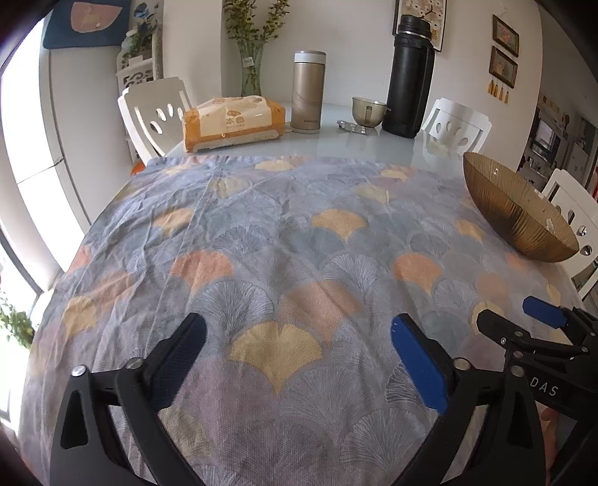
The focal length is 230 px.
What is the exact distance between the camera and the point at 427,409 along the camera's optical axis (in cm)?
10.2

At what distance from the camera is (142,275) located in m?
0.16

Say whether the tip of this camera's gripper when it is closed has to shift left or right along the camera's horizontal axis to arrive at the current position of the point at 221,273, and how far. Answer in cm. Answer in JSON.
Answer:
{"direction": "left", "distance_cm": 5.8}

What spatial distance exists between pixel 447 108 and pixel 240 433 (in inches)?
44.06

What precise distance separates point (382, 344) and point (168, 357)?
0.427ft

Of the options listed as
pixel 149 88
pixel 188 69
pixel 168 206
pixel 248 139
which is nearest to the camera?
pixel 168 206

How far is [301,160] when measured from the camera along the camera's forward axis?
33.8cm

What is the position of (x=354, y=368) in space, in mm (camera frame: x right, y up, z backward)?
(37, -74, -127)

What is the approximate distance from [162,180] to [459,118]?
991mm

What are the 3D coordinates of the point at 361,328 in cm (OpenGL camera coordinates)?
(4.5, -5.5, -14.8)

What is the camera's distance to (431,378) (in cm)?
6.0

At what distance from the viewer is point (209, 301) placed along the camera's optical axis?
0.15m

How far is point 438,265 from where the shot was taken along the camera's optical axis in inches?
7.67

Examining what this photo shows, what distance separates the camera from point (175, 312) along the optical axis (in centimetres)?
14.4

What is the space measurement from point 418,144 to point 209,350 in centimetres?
66.1

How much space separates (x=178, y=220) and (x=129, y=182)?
17.0 cm

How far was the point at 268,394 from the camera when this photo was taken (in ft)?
0.37

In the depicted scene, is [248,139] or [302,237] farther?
[248,139]

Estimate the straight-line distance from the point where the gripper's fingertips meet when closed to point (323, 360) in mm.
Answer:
38

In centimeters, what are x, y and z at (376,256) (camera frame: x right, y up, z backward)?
(7.2, -0.6, -19.9)

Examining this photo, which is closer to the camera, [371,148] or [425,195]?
[425,195]

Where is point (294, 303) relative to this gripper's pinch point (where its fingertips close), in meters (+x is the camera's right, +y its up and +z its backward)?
(-0.001, -0.004, -0.029)

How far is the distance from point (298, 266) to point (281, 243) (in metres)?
0.03

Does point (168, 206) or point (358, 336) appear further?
point (168, 206)

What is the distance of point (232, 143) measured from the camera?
0.38 m

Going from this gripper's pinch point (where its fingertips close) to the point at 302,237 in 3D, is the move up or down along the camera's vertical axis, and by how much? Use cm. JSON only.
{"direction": "up", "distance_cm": 4.6}

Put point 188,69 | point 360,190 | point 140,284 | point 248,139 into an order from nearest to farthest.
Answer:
1. point 140,284
2. point 360,190
3. point 248,139
4. point 188,69
